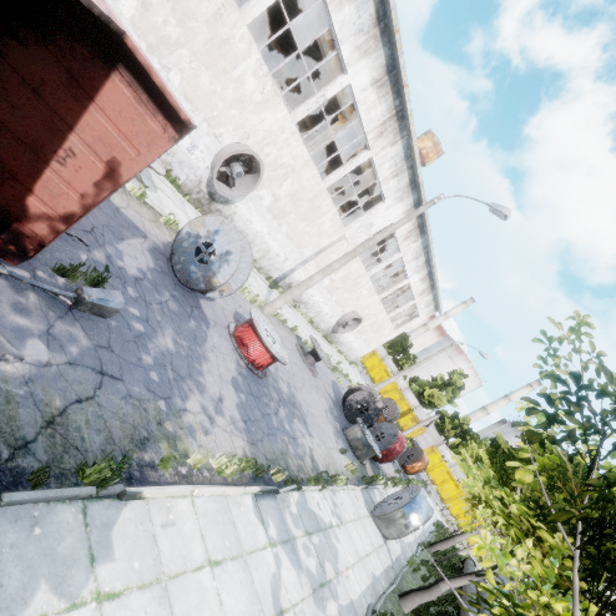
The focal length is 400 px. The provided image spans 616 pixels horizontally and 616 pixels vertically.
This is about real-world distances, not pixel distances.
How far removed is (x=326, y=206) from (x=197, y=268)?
12144 millimetres

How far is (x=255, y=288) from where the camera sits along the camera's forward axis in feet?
63.2

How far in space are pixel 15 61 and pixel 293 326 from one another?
19.4 m

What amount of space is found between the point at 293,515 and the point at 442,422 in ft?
178

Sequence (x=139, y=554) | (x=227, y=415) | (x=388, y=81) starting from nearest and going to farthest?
(x=139, y=554) → (x=227, y=415) → (x=388, y=81)

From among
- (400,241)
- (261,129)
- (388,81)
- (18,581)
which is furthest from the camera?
(400,241)

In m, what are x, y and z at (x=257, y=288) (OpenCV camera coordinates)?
(-2.56, -0.91, 19.83)

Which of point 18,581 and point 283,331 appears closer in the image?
point 18,581

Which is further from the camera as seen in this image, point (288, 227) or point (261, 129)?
point (288, 227)

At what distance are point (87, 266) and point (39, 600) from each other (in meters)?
5.32

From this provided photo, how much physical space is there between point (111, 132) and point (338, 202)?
44.7 metres

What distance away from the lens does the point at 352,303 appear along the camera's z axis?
30665mm

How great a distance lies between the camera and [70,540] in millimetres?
3713

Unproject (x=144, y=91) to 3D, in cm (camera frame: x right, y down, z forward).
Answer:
(-195, -255, 477)

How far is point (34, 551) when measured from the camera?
11.0 feet

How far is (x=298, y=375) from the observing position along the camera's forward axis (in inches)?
669

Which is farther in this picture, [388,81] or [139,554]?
[388,81]

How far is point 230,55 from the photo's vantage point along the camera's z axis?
13.6 m

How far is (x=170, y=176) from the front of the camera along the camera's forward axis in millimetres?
15771

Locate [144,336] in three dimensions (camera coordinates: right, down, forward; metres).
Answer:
(-3.12, 0.55, 7.34)

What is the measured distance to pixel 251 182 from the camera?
17.5 meters

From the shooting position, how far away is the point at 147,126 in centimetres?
501

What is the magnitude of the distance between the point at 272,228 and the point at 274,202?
1633 millimetres
